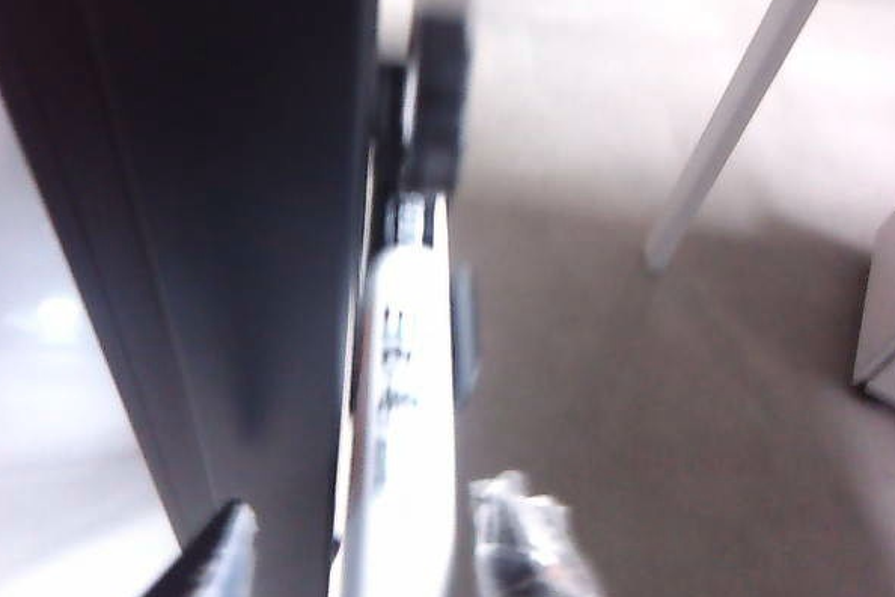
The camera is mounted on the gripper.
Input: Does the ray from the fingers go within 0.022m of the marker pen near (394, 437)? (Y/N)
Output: Y.
